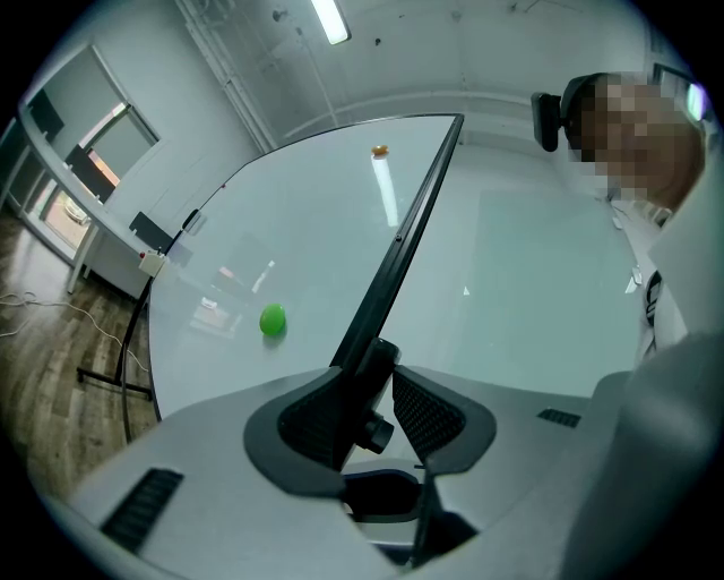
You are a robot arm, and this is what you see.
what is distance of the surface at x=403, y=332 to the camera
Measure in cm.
72.7 cm from the camera.

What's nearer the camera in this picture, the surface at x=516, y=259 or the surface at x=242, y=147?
Should be the surface at x=516, y=259.

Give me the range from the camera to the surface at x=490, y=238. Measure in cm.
77.7 cm, roughly.

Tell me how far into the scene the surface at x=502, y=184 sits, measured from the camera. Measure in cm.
Estimated at 93.5 cm.

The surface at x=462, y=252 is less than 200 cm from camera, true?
Yes.

